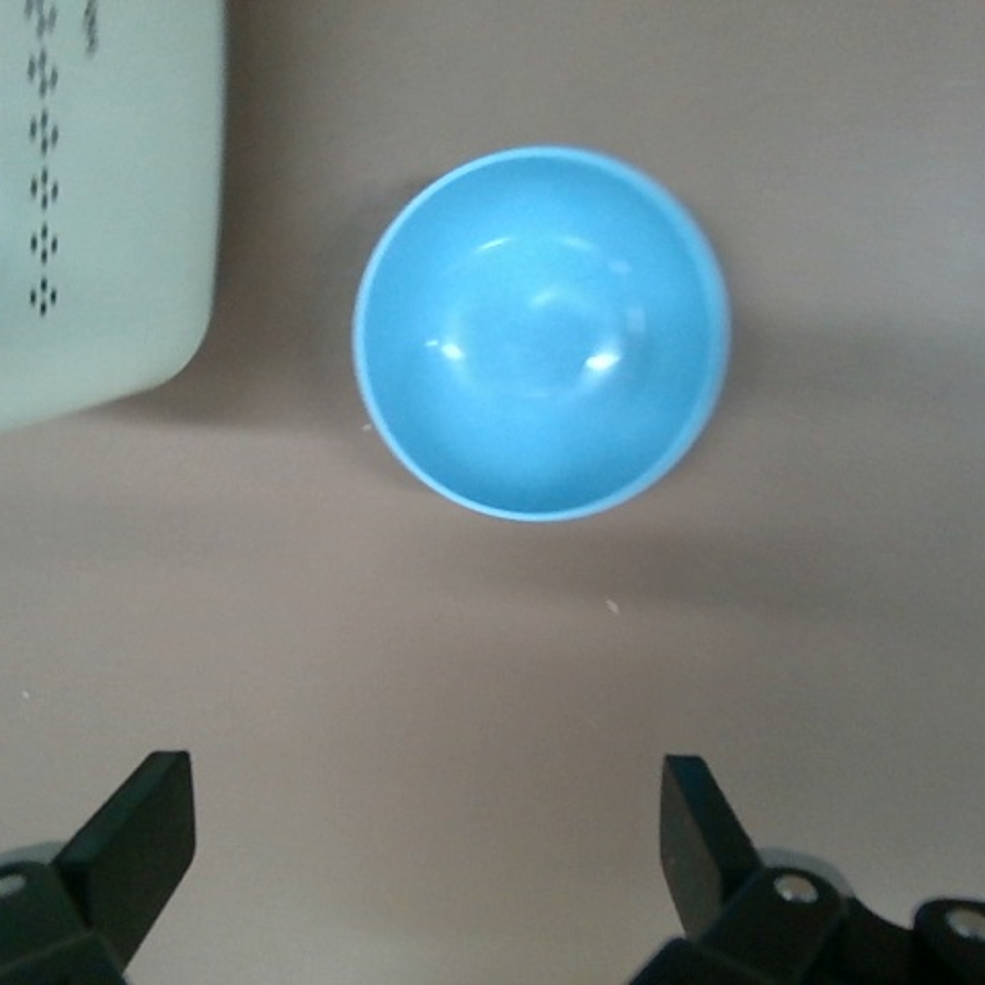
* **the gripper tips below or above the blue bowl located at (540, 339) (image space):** Below.
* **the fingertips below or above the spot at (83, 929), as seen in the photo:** Above.
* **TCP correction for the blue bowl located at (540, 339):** 1.4 in to the right, 4.5 in up.
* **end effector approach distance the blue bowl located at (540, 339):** 6.9 in.
